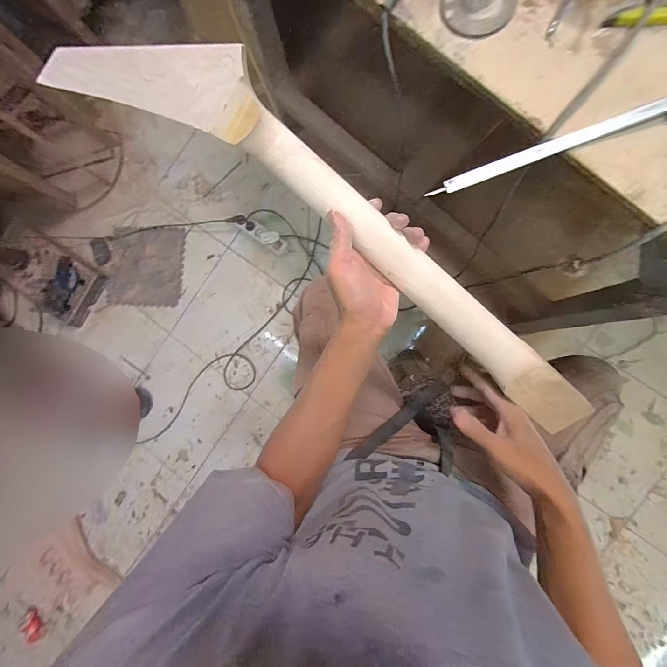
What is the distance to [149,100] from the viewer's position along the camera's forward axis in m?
0.291

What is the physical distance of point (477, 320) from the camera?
14.24 inches

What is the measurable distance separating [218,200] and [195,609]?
1.260 metres

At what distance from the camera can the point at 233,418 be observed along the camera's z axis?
1.133 m

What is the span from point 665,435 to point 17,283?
90.01 inches

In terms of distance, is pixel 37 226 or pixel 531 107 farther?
pixel 37 226

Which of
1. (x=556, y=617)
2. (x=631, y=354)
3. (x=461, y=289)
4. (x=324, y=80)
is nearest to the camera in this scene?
(x=556, y=617)

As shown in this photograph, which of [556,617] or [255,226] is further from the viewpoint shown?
[255,226]

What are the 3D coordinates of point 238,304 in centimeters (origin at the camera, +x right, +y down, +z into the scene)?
(-35.5, -10.7, 115.0)

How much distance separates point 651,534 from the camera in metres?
0.915

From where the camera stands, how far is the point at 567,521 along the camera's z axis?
0.325m

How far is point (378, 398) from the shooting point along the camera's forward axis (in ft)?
1.778

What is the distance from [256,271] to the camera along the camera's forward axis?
1.134 metres

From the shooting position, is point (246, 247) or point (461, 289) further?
point (246, 247)

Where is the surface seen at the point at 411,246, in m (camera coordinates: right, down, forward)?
(0.086, -0.096, 0.340)

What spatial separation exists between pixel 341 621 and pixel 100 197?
1.558 m

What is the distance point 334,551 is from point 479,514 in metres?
0.192

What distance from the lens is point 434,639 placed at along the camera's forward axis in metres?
0.184

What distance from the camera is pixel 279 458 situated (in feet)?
1.157

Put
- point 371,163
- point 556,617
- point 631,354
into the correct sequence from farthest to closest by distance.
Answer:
1. point 631,354
2. point 371,163
3. point 556,617

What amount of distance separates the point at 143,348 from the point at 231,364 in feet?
1.207

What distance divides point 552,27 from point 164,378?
1.317m

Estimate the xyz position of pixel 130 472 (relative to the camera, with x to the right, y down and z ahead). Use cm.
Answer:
(-75.7, 51.9, 115.1)
